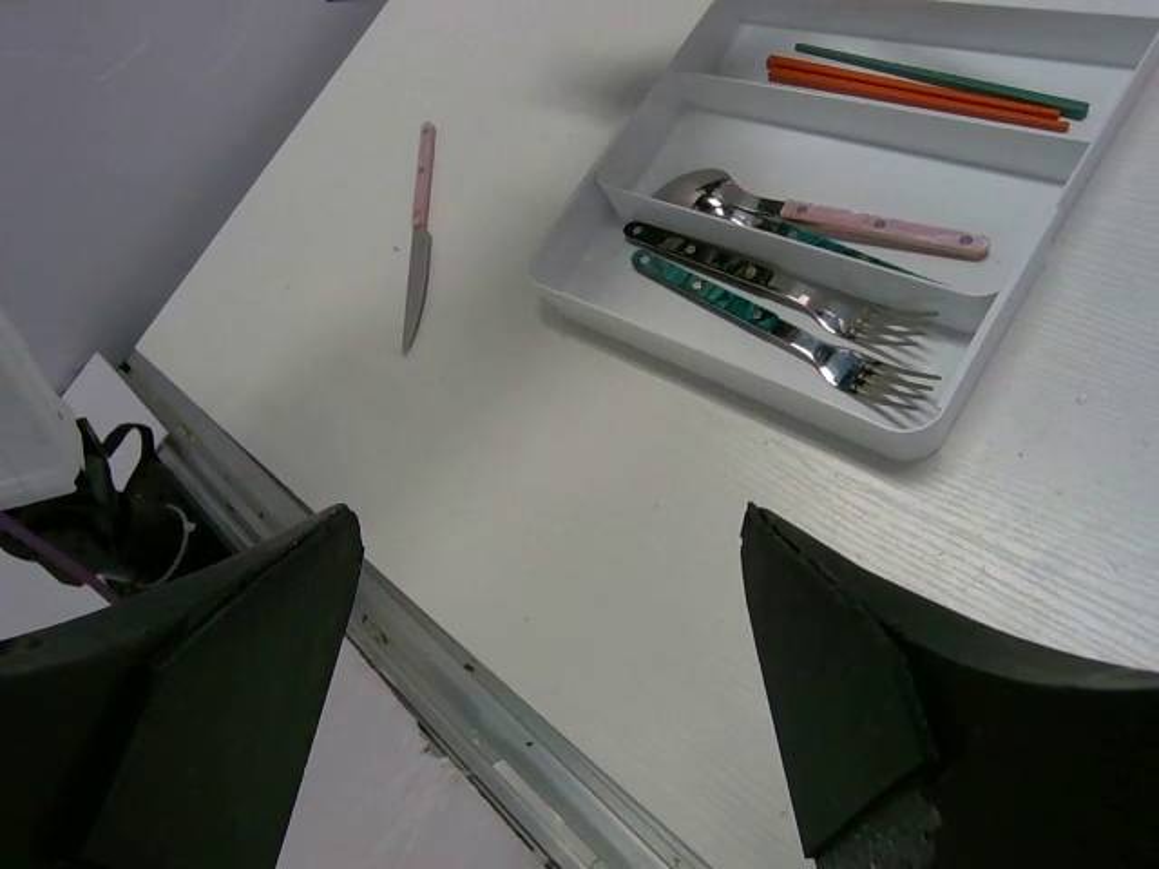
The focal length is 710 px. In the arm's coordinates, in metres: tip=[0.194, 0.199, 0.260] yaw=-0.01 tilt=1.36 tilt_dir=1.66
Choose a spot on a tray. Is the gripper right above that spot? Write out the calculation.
Tray: at (1004, 181)
Going straight down, the gripper lands at: (773, 676)
Gap right in the picture ≈ 0.157 m
Gap up in the picture ≈ 0.254 m
Picture right, in the arm's axes = (cos(yaw), sin(yaw)) = (cos(-0.01), sin(-0.01)) = (1.000, -0.010)
Picture up, in the arm's axes = (-sin(yaw), cos(yaw)) = (0.010, 1.000)
Move = gap right × picture right + gap up × picture up = 0.157 × (1.000, -0.010) + 0.254 × (0.010, 1.000) = (0.160, 0.252) m
Goal = tip + move = (0.194, 0.199) + (0.160, 0.252) = (0.354, 0.451) m
Length of the move = √(0.160² + 0.252²) = 0.299 m
Lined up (within 0.02 m)? 0.299 ≥ 0.02, so no
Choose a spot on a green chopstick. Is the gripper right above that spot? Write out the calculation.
Green chopstick: at (1072, 109)
Going straight down, the gripper lands at: (773, 676)
Gap right in the picture ≈ 0.197 m
Gap up in the picture ≈ 0.285 m
Picture right, in the arm's axes = (cos(yaw), sin(yaw)) = (cos(-0.01), sin(-0.01)) = (1.000, -0.010)
Picture up, in the arm's axes = (-sin(yaw), cos(yaw)) = (0.010, 1.000)
Move = gap right × picture right + gap up × picture up = 0.197 × (1.000, -0.010) + 0.285 × (0.010, 1.000) = (0.200, 0.283) m
Goal = tip + move = (0.194, 0.199) + (0.200, 0.283) = (0.394, 0.482) m
Length of the move = √(0.200² + 0.283²) = 0.347 m
Lined up (within 0.02 m)? 0.347 ≥ 0.02, so no
